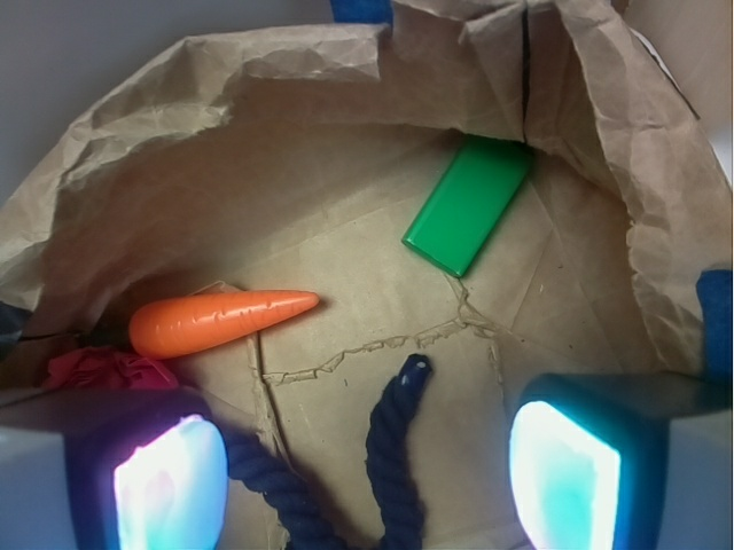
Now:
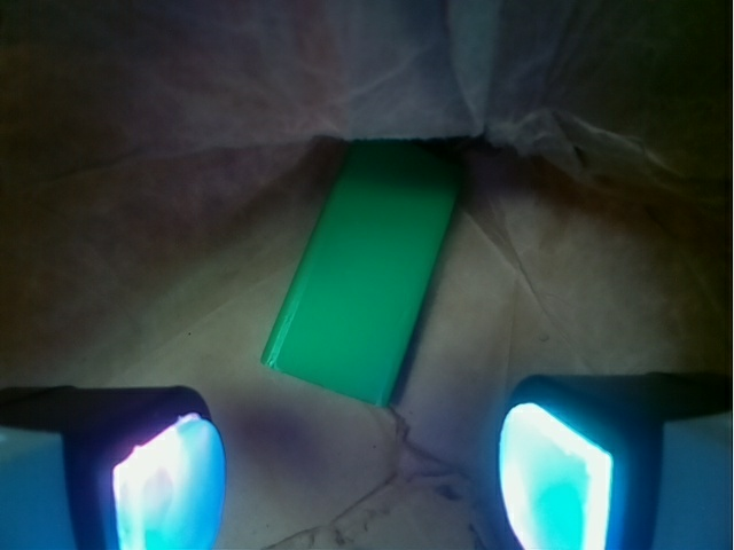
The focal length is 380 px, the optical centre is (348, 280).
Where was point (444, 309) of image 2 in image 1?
[504, 237]
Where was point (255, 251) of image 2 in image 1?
[401, 183]
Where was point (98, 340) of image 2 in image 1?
[303, 216]
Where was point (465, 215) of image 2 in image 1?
[529, 185]
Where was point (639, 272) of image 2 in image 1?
[624, 237]
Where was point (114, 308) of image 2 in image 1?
[316, 200]
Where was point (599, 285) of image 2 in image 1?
[599, 241]
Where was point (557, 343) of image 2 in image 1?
[566, 270]
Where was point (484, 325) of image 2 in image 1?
[525, 251]
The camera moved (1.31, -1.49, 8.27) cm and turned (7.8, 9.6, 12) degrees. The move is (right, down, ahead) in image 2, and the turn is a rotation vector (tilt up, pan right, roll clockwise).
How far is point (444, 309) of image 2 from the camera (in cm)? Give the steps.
Match in image 1: (504, 237)
Lens distortion: small
Corrected for the turn = (504, 237) rotated by (-7.8, -9.6, -12) degrees = (427, 266)
Shift in y = 266 - 309 = -43 px
Pixels from centre = 266 - 280 = -14 px
Depth = (focal length × move down - pixels from centre × move ahead) / shift = (380 × (-1.49) - (-14) × 8.27) / (-43) = (-566.2 - (-115.78)) / (-43) = -450.42 / (-43) = 10.5 cm
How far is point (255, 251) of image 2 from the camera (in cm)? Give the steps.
Match in image 1: (401, 183)
Lens distortion: small
Corrected for the turn = (401, 183) rotated by (-7.8, -9.6, -12) degrees = (322, 235)
Shift in x = 322 - 255 = 67 px
Pixels from centre = 322 - 348 = -26 px
Depth = (focal length × move right - pixels from centre × move ahead) / shift = (380 × 1.31 - (-26) × 8.27) / 67 = (497.8 - (-215.02)) / 67 = 712.82 / 67 = 10.6 cm
